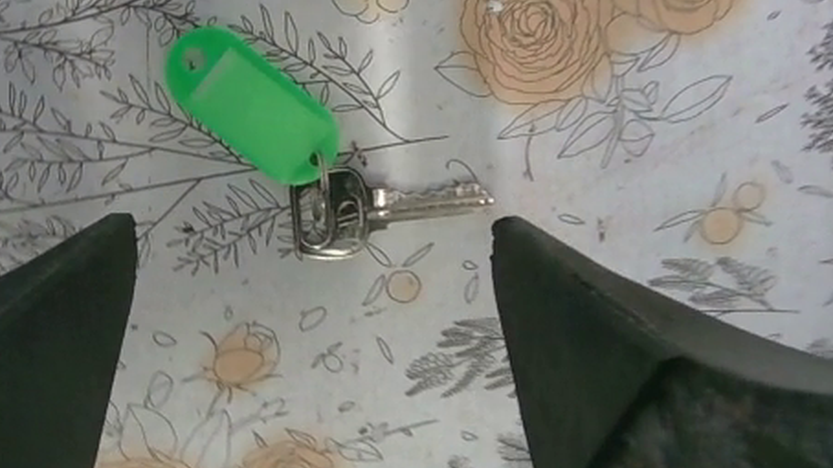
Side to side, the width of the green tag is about 2.2 cm.
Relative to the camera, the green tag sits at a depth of 17.5 cm.
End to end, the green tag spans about 4.5 cm.
